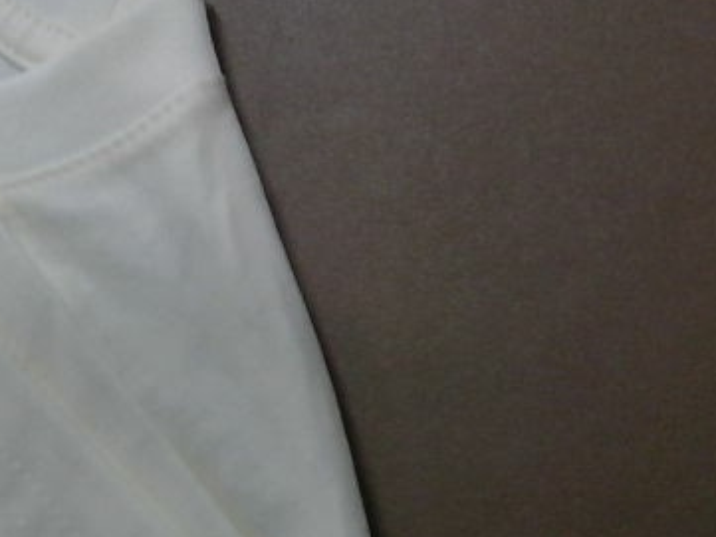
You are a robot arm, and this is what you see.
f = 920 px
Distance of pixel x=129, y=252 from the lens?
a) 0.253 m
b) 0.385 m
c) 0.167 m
c) 0.167 m

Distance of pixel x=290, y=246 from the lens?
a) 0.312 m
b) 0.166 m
b) 0.166 m

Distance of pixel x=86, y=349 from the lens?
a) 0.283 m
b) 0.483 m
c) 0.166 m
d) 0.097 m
c) 0.166 m

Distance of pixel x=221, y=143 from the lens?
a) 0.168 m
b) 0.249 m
a) 0.168 m

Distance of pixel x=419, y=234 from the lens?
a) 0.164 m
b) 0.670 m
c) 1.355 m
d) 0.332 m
a) 0.164 m

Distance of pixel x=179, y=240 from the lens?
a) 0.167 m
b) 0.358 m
a) 0.167 m

